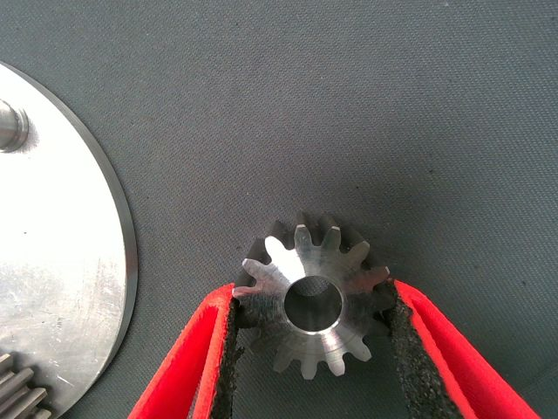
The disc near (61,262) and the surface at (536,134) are 0.153 m apart.
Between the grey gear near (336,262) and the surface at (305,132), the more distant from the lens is the surface at (305,132).
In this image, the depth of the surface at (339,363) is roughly 0.085 m.
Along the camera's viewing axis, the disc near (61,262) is 0.106 m out.
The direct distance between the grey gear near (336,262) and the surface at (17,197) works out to 0.100 m.
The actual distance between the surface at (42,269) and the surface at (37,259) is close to 0.003 m.
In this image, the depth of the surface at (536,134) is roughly 0.102 m.
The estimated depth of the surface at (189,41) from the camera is 0.102 m.
